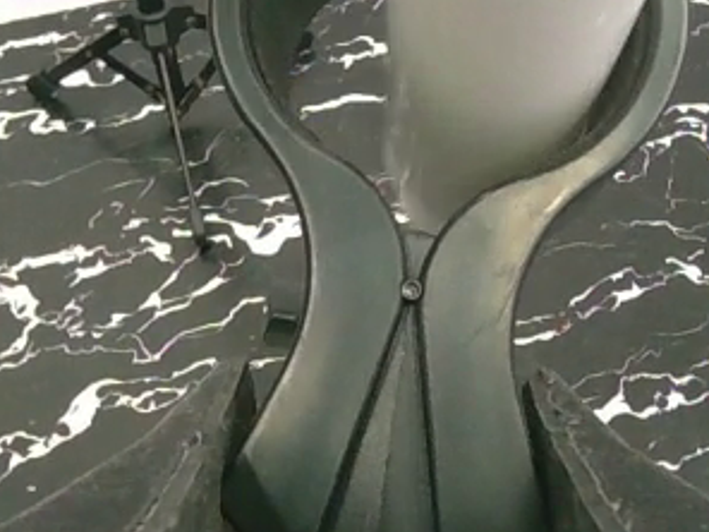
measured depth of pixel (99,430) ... 466mm.
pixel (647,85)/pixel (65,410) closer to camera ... Pixel (647,85).
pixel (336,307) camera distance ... 118mm.
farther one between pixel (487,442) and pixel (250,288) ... Pixel (250,288).
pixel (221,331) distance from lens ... 497mm.
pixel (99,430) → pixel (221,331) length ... 78mm.
